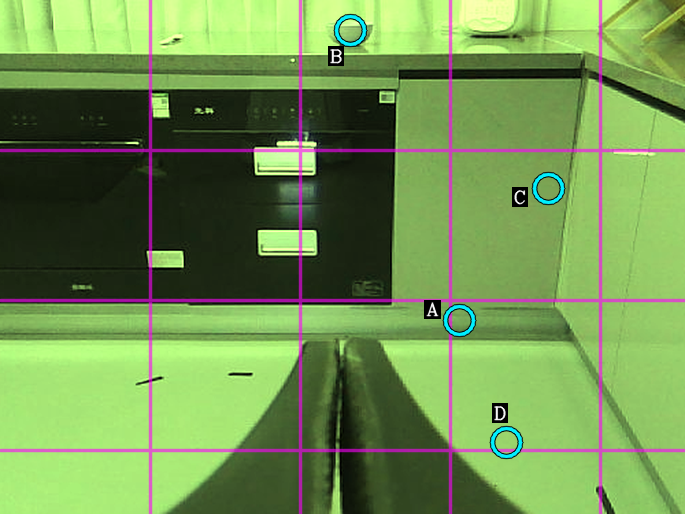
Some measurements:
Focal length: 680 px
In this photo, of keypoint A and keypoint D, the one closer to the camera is keypoint D.
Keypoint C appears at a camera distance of 1.8 metres.
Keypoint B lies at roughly 1.8 metres from the camera.
